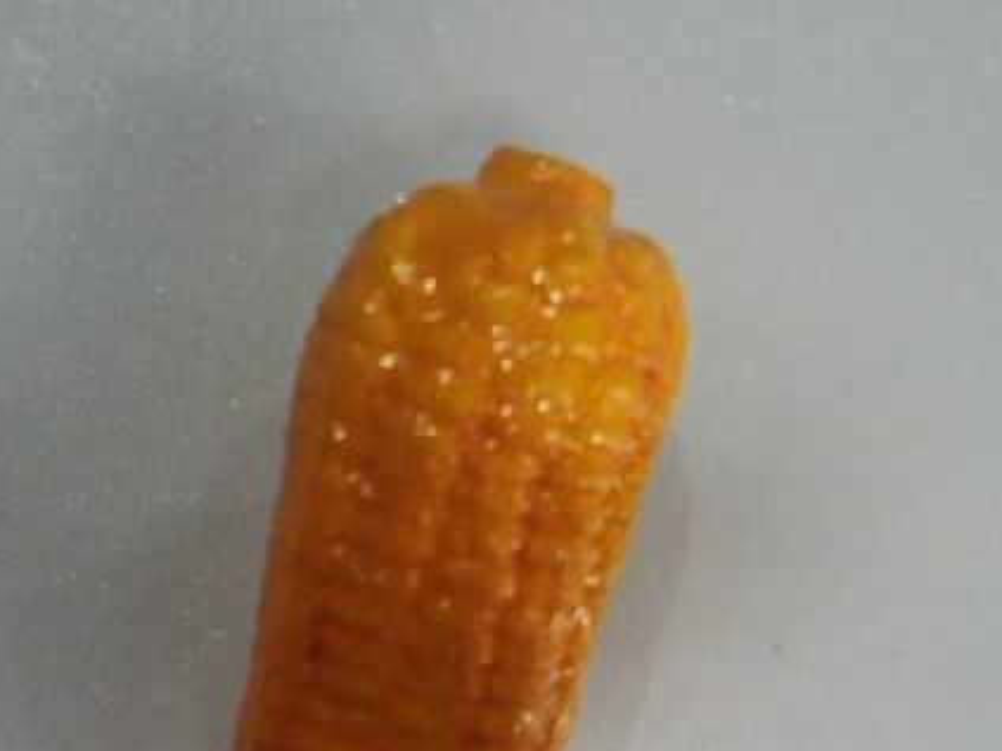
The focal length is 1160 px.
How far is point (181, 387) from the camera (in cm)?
17.1
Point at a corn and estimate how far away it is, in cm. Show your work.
Position in the image: (489, 373)
Edge pixels: (261, 607), (574, 699)
Size in pixels = sqrt((574 - 261)**2 + (699 - 607)**2) = 326 px
Actual size ~ 3.8 cm
Depth = focal length * actual size / size in pixels = 1160 * 3.8 / 326 = 13.5 cm
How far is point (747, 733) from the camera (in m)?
0.176
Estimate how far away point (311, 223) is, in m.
0.169
